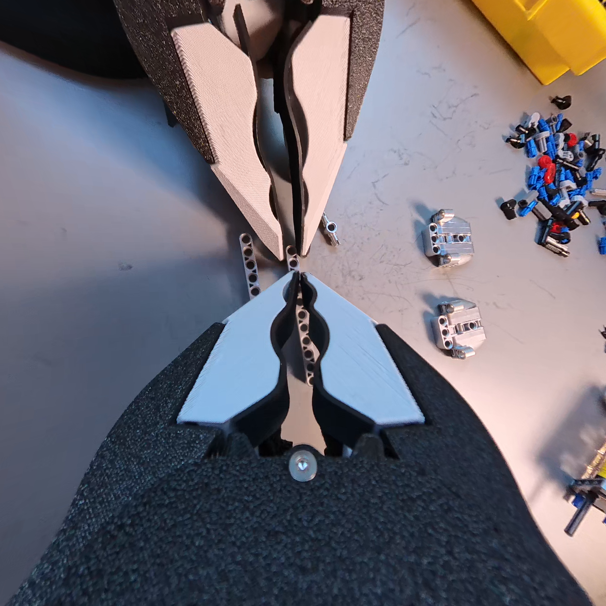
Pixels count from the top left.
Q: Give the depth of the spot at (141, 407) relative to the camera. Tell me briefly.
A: The spot at (141, 407) sits about 6.7 cm away.
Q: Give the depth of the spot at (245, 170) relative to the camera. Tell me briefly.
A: The spot at (245, 170) sits about 11.5 cm away.
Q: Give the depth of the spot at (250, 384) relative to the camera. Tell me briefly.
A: The spot at (250, 384) sits about 7.3 cm away.
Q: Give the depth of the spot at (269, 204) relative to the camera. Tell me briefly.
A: The spot at (269, 204) sits about 12.8 cm away.
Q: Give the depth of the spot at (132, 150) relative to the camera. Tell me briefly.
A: The spot at (132, 150) sits about 14.9 cm away.
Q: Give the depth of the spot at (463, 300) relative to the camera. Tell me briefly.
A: The spot at (463, 300) sits about 18.9 cm away.
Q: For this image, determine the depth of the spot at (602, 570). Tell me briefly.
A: Its depth is about 19.7 cm.
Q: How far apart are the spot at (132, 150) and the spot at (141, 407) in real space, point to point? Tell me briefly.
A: Estimated: 15.3 cm.
